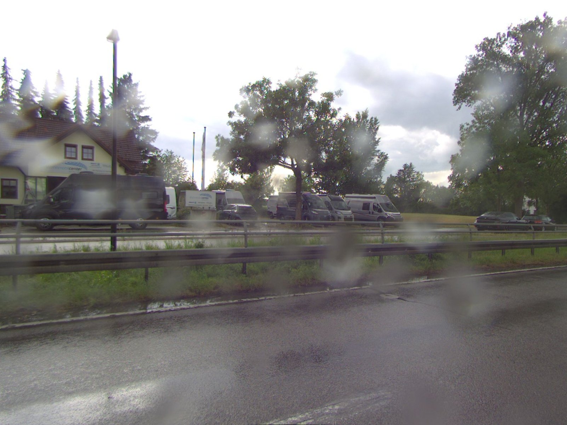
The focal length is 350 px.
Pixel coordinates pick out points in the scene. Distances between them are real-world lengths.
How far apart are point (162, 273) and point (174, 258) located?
0.88m

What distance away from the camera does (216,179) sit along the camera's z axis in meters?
67.1

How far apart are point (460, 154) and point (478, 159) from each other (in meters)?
5.45

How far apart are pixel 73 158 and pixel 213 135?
12.5 meters

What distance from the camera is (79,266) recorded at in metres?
5.86

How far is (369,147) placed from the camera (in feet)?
137

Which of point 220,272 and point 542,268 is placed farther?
point 542,268

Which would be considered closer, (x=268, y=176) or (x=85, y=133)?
(x=85, y=133)

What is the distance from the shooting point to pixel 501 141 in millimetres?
40973

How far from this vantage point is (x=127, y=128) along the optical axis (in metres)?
34.2

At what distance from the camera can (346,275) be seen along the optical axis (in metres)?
8.00

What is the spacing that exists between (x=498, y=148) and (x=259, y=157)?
104ft

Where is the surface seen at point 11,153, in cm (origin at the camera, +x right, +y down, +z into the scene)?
(-1962, -409, 2567)

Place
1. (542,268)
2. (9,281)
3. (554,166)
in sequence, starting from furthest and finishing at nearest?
1. (554,166)
2. (542,268)
3. (9,281)

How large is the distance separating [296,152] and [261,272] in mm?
15907

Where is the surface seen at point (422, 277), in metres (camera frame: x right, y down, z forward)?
(3.30, 1.48, 8.18)

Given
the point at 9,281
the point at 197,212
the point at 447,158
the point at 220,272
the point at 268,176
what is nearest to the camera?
the point at 9,281

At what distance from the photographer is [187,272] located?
287 inches

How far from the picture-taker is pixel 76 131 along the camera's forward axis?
2788 cm

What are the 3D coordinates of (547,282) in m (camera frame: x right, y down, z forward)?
(6.07, 1.55, 7.86)

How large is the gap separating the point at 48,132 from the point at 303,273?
30356 mm

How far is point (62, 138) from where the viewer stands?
27434 mm

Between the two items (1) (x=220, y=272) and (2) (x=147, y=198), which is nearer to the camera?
(1) (x=220, y=272)
